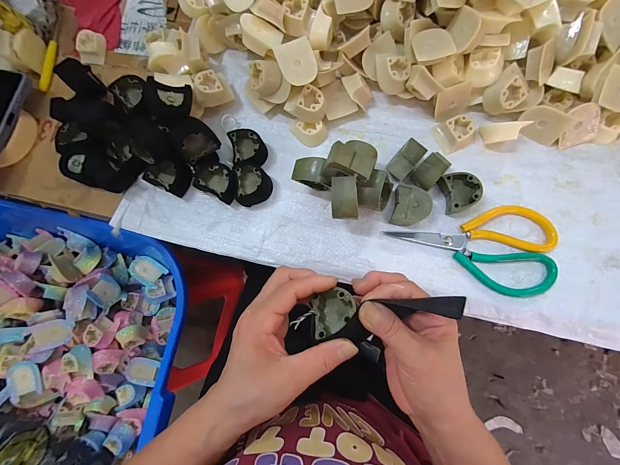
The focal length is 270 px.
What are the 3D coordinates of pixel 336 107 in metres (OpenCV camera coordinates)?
(0.035, -0.162, 0.356)

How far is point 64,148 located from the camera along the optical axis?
0.359m

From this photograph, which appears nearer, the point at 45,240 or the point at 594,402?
the point at 45,240

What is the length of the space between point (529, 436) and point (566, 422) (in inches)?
5.22

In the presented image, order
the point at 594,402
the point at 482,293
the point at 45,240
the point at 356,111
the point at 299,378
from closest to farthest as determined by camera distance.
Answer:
the point at 299,378 → the point at 482,293 → the point at 356,111 → the point at 45,240 → the point at 594,402

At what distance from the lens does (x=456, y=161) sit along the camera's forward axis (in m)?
0.352

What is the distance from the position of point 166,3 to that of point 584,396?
1497 millimetres

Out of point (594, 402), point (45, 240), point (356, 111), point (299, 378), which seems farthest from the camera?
point (594, 402)

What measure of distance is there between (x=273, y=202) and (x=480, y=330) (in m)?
0.930

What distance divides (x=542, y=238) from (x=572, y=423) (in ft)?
3.305

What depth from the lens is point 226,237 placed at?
35.2cm

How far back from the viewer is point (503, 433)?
2.939 ft

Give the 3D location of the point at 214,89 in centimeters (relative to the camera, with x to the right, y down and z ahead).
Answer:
(-12.1, -18.1, 34.8)

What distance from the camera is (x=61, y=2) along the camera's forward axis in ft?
1.369

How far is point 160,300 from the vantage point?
1.639ft

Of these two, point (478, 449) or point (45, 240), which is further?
point (45, 240)

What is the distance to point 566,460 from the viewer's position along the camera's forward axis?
2.864ft

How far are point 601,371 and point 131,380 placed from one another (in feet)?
4.427

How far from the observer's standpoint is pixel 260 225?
35.5 cm

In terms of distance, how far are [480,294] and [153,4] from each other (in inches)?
23.97

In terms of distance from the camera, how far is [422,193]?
0.322 m

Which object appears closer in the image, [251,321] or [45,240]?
[251,321]

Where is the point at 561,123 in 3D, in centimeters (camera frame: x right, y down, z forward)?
(29.6, -12.9, 32.4)
